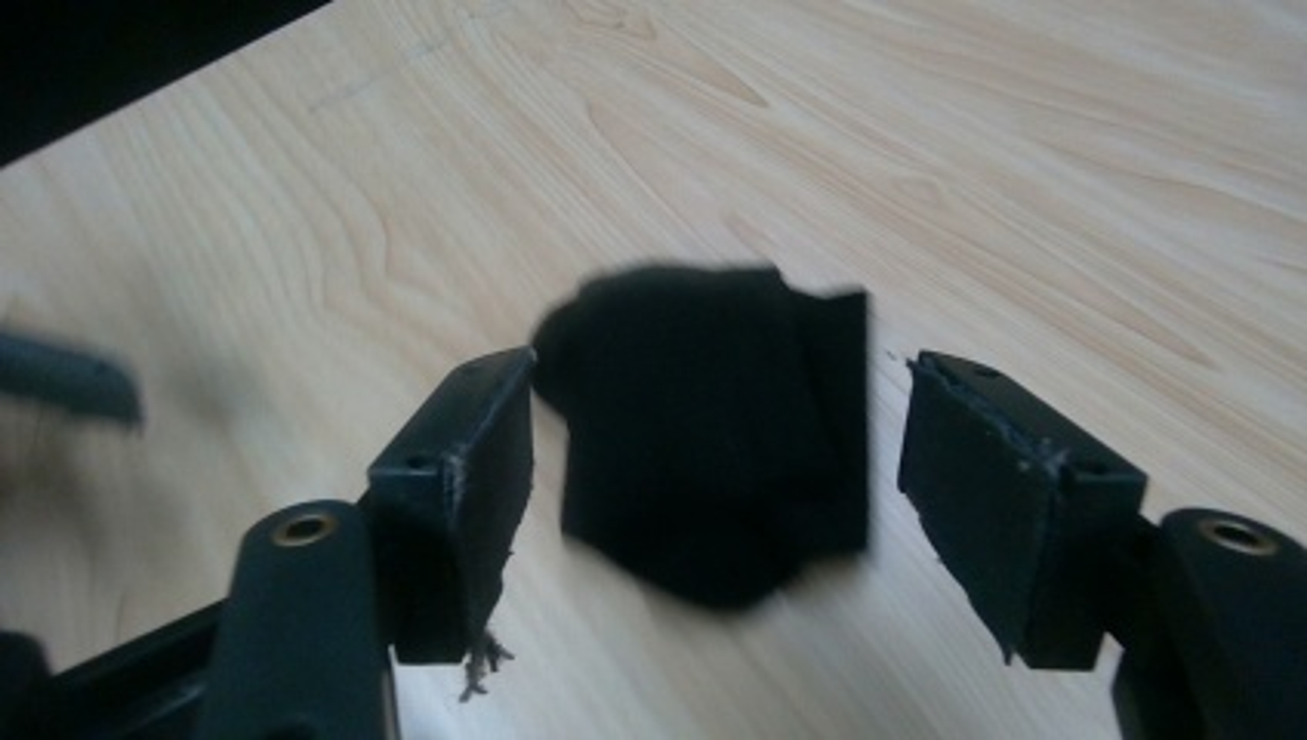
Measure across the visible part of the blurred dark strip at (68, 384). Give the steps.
Physical span ≈ 1.8 cm
Opposite edges: (62, 407), (80, 348)
Span in the image = √((80 − 62)² + (407 − 348)²) = 62 px
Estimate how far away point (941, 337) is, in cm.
20.9
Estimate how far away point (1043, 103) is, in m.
0.258
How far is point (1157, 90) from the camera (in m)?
0.254
